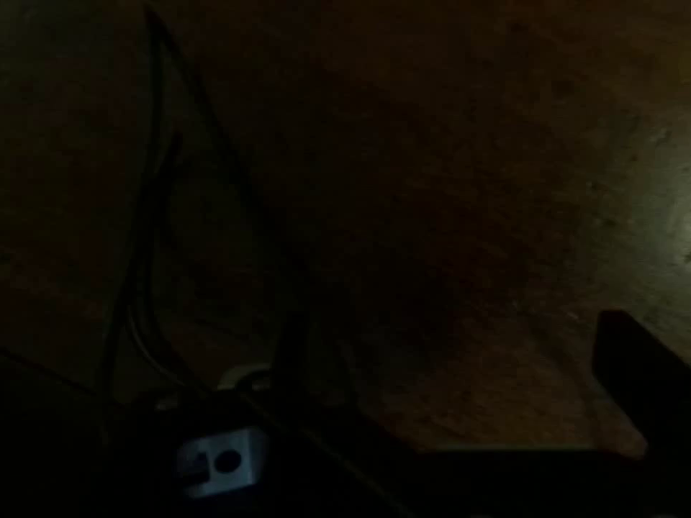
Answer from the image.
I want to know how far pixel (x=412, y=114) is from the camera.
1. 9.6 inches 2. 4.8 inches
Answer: 1
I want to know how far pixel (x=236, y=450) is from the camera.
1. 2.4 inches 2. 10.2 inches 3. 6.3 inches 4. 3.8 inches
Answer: 4
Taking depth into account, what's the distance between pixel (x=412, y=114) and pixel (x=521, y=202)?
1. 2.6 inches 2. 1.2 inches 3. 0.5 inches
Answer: 1
